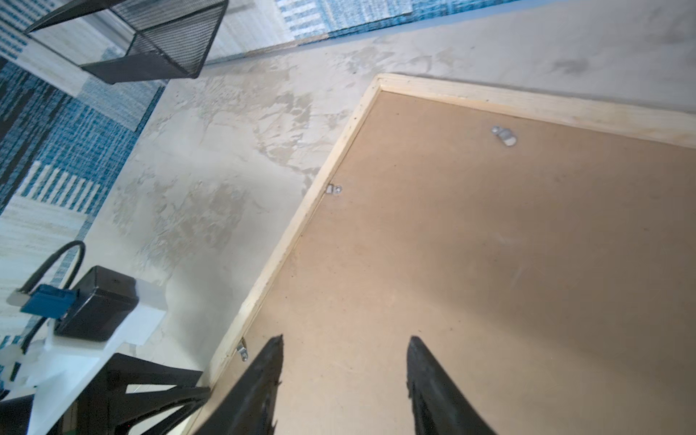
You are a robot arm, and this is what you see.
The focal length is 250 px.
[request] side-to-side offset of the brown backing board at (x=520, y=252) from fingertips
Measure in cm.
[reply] 12.7 cm right
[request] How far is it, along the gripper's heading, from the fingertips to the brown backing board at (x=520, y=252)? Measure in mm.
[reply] 80 mm
